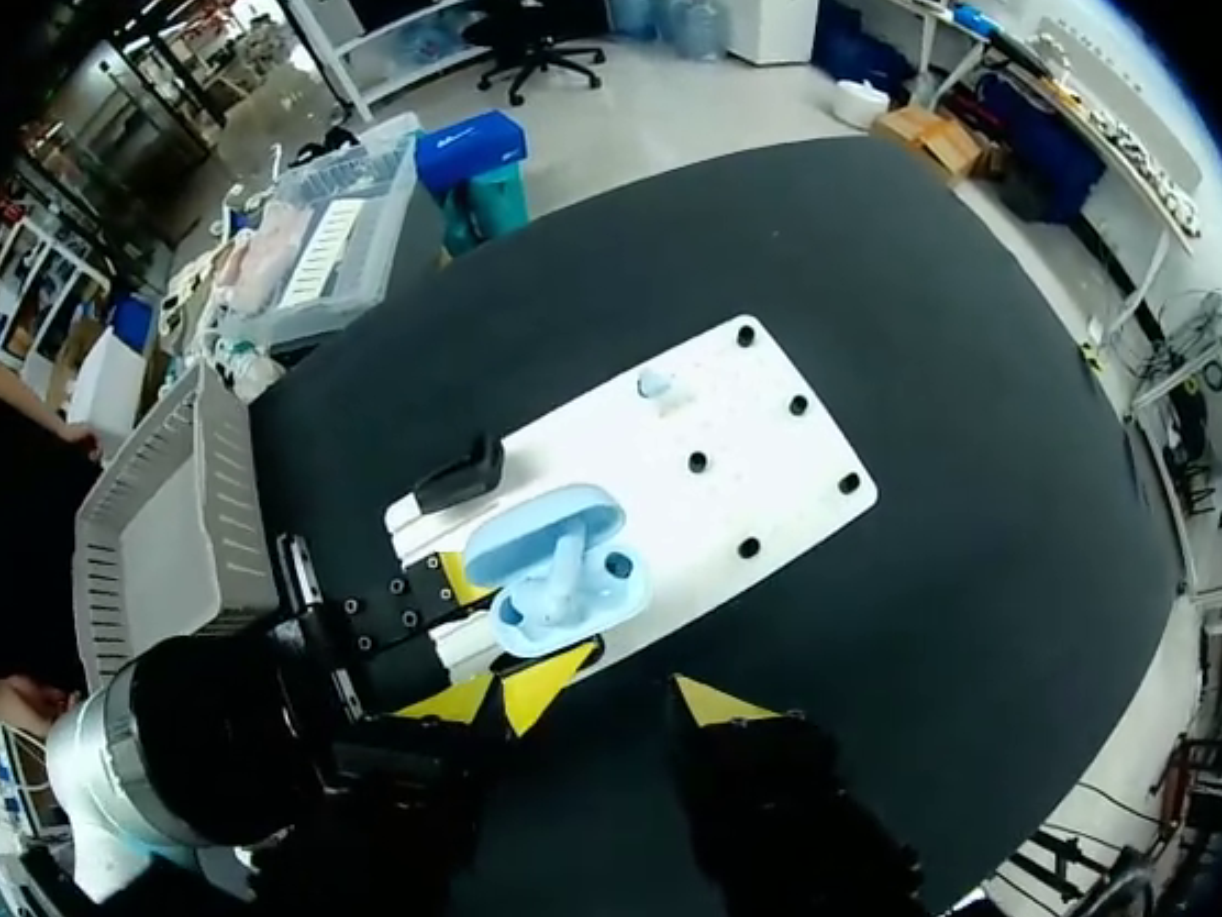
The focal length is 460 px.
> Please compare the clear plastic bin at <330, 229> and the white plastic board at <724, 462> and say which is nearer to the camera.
the white plastic board
